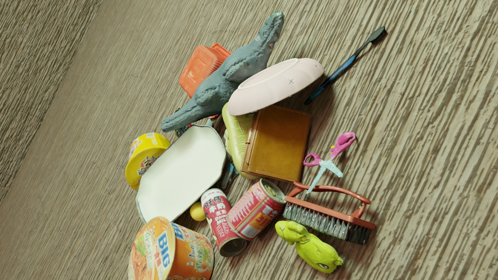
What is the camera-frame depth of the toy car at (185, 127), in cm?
96.1
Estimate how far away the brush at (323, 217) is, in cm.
53.3
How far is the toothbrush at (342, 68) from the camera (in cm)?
63.8
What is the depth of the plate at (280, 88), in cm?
65.5
